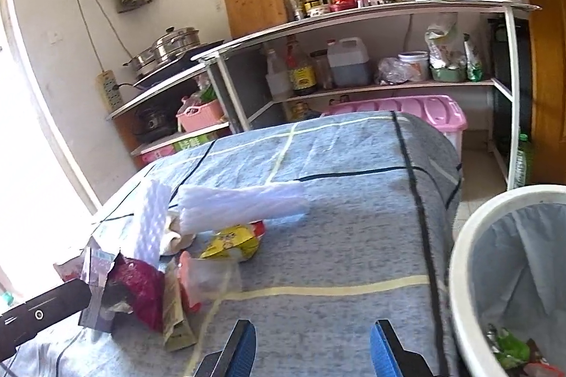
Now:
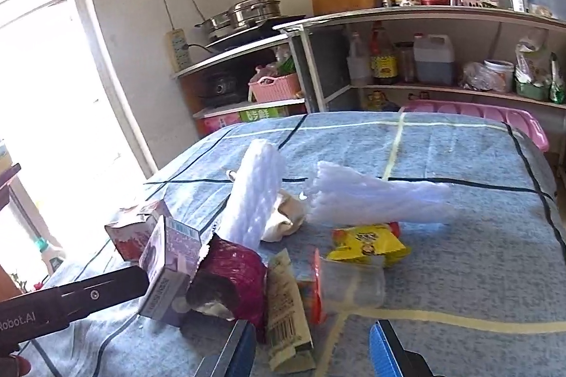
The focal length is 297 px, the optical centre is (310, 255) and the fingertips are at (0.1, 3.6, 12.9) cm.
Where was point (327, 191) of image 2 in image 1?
[189, 207]
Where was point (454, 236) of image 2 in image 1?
[310, 223]
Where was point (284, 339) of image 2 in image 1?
[168, 323]
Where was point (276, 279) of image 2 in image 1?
[168, 281]
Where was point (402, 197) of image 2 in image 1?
[253, 199]
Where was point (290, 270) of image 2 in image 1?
[175, 273]
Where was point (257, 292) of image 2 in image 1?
[151, 292]
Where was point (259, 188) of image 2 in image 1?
[149, 215]
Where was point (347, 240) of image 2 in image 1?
[214, 242]
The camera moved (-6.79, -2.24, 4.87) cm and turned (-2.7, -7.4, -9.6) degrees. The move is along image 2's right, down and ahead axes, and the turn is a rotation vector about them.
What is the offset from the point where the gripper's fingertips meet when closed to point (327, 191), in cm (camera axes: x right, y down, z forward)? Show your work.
Match in image 1: (189, 207)
Lens distortion: too large to triangulate
Estimated depth ~ 17.4 cm
Right of the camera = (x - centre x) * depth / focal length = (327 - 310) * 17.4 / 297 = 1.0 cm
Down from the camera = (y - centre y) * depth / focal length = (191 - 255) * 17.4 / 297 = -3.7 cm
From the fingertips = (right, down, depth) - fingertips = (1.0, -3.7, 17.4) - (0.1, 3.6, 12.9) = (0.9, -7.3, 4.5) cm
Between the fingers? no
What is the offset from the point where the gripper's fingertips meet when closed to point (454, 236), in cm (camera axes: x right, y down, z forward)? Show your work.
Match in image 1: (310, 223)
Lens distortion: too large to triangulate
Estimated depth ~ 20.0 cm
Right of the camera ~ 10.6 cm
Down from the camera ~ -1.4 cm
From the fingertips = (right, down, depth) - fingertips = (10.6, -1.4, 20.0) - (0.1, 3.6, 12.9) = (10.5, -5.0, 7.1) cm
Between the fingers? no
